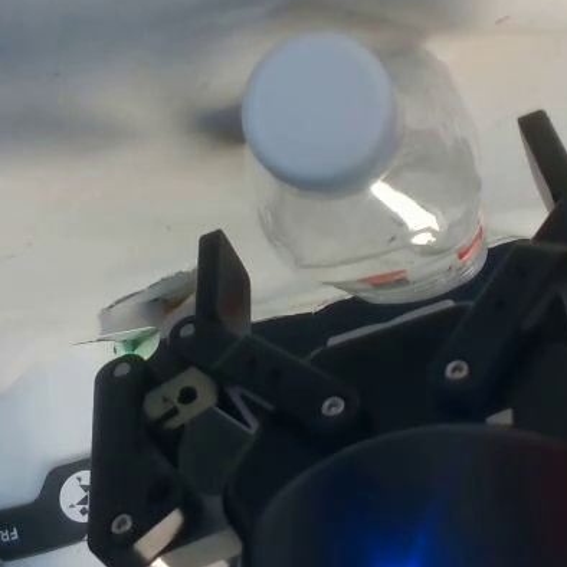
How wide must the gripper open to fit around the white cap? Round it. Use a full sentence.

Width-wise, the white cap comes in at 3 centimeters.

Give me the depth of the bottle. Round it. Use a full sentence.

The bottle has a depth from the camera of 18 centimeters.

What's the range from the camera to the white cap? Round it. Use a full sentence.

Relative to the camera, the white cap sits at a depth of 18 centimeters.

